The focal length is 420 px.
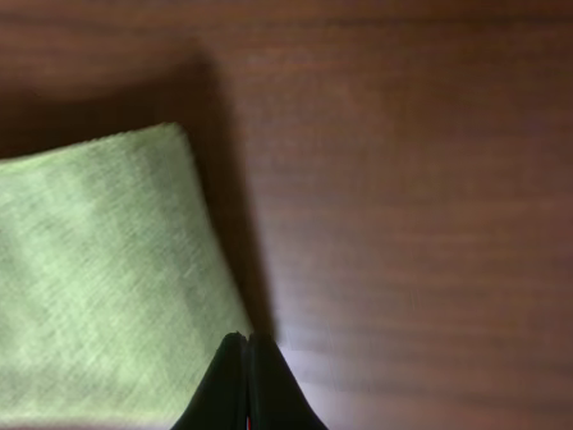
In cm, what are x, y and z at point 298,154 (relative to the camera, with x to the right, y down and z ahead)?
(0.4, -2.4, 16.8)

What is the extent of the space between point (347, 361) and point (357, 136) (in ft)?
0.319

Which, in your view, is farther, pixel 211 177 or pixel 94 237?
pixel 211 177

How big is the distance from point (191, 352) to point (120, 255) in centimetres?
4.8

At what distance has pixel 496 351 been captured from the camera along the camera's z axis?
0.175m

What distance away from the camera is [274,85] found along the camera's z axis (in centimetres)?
16.3

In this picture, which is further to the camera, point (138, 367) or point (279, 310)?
point (279, 310)

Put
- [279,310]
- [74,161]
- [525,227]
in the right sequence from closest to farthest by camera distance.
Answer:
1. [74,161]
2. [525,227]
3. [279,310]

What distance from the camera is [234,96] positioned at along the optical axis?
0.167 m

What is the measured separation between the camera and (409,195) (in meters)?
0.166

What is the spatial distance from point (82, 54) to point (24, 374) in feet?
0.483

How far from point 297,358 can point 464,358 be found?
6.9 centimetres

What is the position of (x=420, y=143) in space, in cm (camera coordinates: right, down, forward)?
(4.9, -2.7, 16.1)

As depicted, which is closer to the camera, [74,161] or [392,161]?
[74,161]

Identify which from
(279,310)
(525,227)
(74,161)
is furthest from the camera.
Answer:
(279,310)

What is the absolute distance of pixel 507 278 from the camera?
0.168 meters

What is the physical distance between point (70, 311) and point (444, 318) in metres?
0.153

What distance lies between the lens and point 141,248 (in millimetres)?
150

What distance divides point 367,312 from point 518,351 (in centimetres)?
5.9

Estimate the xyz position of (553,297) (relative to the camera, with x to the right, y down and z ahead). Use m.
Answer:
(0.099, 0.031, 0.167)

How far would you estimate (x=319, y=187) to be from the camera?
0.170 metres

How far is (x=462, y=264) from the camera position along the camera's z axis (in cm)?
16.9

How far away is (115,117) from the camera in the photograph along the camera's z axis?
0.176m
